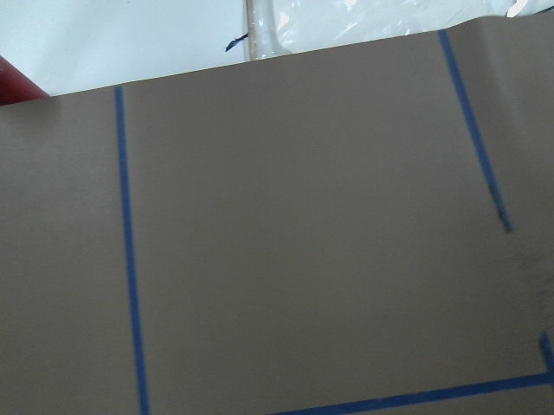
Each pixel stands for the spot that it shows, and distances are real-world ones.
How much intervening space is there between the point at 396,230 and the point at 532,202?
12.6cm

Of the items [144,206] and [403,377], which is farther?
[144,206]

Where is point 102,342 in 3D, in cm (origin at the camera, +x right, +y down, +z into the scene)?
(-17.9, 13.6, 41.1)

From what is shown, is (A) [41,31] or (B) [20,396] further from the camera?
(A) [41,31]

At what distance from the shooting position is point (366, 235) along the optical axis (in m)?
0.40

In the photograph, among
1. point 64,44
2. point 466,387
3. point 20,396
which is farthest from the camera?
point 64,44

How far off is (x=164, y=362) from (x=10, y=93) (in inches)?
13.93

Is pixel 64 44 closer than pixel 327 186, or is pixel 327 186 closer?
pixel 327 186

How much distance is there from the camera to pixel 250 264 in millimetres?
418

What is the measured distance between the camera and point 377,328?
39.0 cm

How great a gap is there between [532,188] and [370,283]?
0.18 meters

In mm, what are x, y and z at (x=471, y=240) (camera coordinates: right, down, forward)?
(186, 30, 385)

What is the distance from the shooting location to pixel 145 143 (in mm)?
452

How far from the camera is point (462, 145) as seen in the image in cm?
39.8

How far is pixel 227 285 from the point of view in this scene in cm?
42.0

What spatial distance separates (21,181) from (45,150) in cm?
4.5

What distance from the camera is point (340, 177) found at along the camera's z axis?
416 mm

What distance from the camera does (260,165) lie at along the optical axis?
0.43m

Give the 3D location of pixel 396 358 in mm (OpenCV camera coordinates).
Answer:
(113, 142, 383)

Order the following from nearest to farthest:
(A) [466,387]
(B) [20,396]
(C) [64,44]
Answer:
1. (A) [466,387]
2. (B) [20,396]
3. (C) [64,44]

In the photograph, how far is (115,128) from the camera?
44.8 centimetres

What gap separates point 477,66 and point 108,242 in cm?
42.4

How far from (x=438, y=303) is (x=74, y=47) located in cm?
53.1
